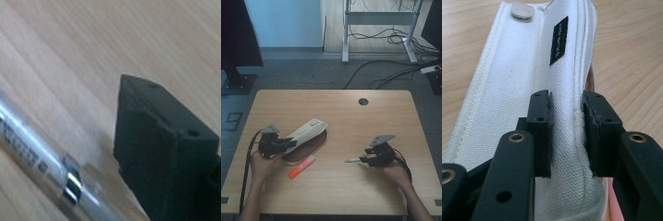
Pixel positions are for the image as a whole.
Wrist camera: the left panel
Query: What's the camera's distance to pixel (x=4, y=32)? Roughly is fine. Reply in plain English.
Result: From the viewpoint of this photo, pixel (x=4, y=32) is 14cm away.
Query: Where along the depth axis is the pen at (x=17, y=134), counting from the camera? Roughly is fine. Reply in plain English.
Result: The pen at (x=17, y=134) is at a depth of 11cm.
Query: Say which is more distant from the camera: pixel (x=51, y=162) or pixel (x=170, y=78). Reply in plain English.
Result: Depth comparison of pixel (x=51, y=162) and pixel (x=170, y=78): the farther is pixel (x=170, y=78).
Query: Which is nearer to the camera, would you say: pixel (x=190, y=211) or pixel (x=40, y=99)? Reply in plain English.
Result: Of pixel (x=40, y=99) and pixel (x=190, y=211), the one nearer the lens is pixel (x=190, y=211).
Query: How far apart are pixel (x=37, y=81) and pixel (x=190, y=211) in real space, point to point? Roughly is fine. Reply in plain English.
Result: The actual distance between pixel (x=37, y=81) and pixel (x=190, y=211) is close to 7cm.
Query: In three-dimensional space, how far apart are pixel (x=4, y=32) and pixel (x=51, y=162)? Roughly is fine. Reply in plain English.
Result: A string stretched from pixel (x=4, y=32) to pixel (x=51, y=162) would measure 6cm.
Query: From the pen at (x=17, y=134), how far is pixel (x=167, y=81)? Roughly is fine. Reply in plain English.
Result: The distance from the pen at (x=17, y=134) to pixel (x=167, y=81) is 6cm.
